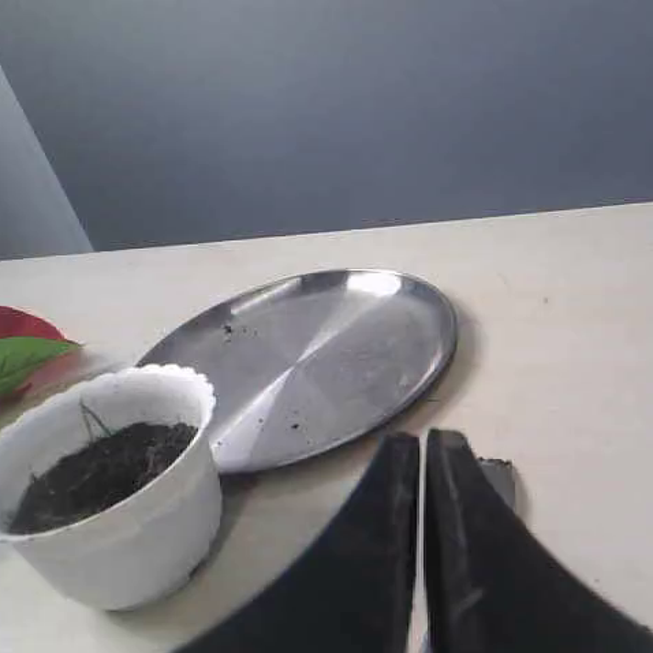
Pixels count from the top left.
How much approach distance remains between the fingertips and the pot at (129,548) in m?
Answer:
0.16
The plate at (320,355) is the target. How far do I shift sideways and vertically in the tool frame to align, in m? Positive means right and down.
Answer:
(-0.08, 0.15)
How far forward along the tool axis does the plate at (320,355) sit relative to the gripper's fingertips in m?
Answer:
0.37
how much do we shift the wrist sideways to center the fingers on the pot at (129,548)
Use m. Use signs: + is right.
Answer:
-0.14
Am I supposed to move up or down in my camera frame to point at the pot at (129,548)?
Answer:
down
